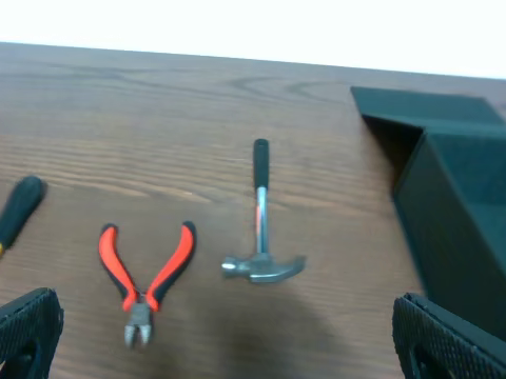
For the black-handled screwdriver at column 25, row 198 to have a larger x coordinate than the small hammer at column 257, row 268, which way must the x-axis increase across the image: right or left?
left
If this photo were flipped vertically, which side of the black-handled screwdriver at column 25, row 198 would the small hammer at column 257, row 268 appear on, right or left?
right
